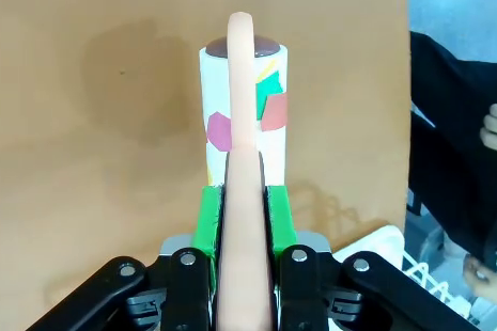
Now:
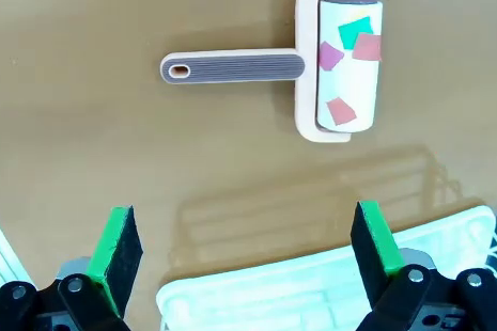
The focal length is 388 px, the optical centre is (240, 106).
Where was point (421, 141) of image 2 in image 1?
[304, 176]
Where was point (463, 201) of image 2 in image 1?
[364, 226]
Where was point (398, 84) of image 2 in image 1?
hidden
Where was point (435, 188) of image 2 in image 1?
[328, 220]
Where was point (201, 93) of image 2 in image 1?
[32, 166]
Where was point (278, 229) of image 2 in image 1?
hidden
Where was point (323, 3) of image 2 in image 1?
moved
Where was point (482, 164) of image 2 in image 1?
[379, 185]
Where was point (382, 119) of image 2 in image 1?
hidden
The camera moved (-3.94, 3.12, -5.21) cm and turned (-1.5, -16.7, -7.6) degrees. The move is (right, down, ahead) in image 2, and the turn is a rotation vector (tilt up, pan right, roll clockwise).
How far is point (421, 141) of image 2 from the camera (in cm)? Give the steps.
Same point in image 1: (304, 176)
Lens distortion: too large to triangulate
Depth ~ 35.7 cm
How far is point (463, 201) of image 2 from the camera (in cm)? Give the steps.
Same point in image 1: (364, 226)
Lens distortion: too large to triangulate
Depth ~ 39.3 cm
